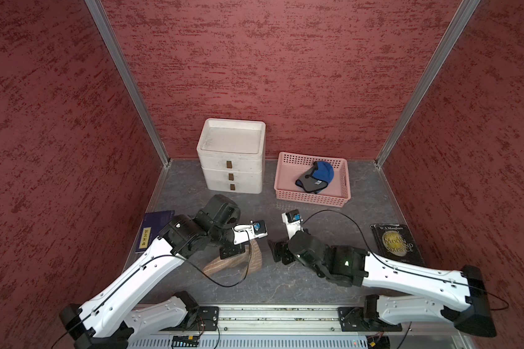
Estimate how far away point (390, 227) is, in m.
0.963
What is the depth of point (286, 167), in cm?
119.9
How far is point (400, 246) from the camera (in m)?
0.911
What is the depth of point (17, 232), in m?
0.512
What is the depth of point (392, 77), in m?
0.914
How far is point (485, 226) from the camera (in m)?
0.680
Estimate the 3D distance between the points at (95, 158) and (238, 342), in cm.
76.6
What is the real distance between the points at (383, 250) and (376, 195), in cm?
29.7
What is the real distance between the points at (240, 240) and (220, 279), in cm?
33.4
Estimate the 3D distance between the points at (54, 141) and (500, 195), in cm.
124.7
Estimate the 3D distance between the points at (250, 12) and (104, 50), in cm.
53.1
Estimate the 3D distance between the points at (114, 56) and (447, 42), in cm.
120.3
